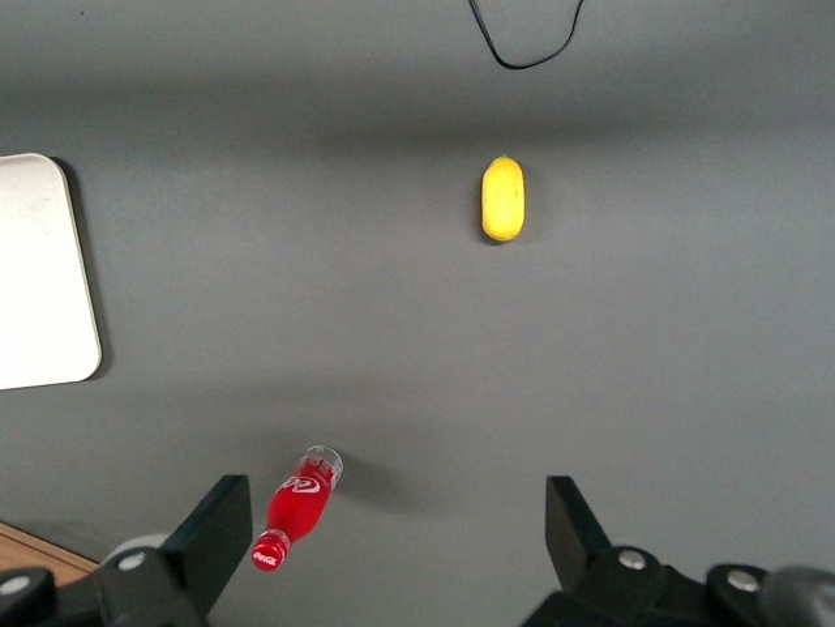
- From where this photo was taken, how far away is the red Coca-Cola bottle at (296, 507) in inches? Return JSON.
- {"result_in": 19.4}
